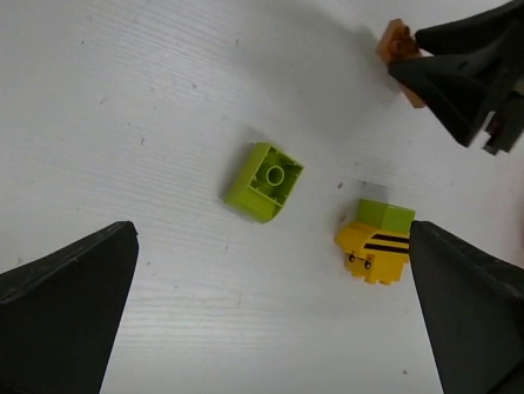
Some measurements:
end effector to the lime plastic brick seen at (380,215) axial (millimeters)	117
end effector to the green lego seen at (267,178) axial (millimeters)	109
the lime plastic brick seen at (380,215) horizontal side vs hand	right
